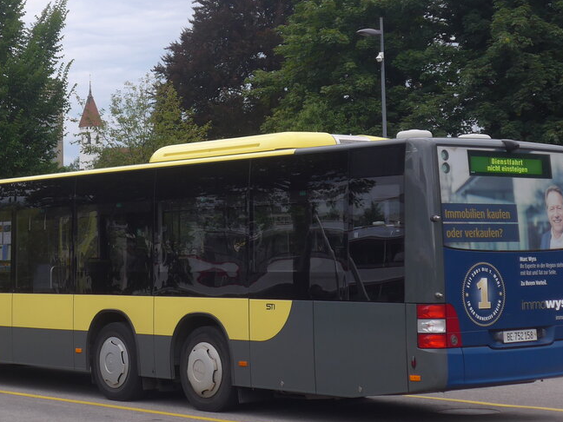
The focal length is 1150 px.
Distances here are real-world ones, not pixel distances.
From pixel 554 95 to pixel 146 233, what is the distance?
2660 cm

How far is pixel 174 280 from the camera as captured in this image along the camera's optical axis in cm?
1379

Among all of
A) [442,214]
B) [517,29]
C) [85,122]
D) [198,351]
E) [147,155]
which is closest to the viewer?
[442,214]

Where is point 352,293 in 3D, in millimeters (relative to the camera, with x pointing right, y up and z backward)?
(713, -837, -11724)

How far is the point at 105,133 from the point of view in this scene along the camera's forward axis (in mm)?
55077

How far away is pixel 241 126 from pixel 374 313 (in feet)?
134

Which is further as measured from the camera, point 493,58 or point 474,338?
point 493,58

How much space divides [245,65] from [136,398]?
126 ft

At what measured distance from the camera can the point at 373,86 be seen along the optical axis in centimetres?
4125

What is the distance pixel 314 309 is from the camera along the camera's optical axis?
39.6ft

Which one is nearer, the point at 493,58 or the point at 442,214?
the point at 442,214

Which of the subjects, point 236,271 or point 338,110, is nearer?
point 236,271

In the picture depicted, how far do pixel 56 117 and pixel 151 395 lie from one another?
85.2 ft

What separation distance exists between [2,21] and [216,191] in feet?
89.1

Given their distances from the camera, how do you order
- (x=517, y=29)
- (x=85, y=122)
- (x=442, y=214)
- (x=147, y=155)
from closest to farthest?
(x=442, y=214) → (x=517, y=29) → (x=147, y=155) → (x=85, y=122)

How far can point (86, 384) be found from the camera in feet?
55.8

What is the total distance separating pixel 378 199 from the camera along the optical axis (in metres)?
11.6

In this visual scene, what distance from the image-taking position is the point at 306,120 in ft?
133

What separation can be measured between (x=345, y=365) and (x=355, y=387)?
25cm

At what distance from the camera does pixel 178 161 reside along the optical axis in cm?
1402

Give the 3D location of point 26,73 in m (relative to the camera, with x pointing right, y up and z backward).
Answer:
(-8.46, 4.57, -37.59)

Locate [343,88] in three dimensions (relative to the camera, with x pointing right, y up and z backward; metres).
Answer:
(2.25, 4.45, -41.54)

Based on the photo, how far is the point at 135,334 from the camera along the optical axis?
46.9 ft
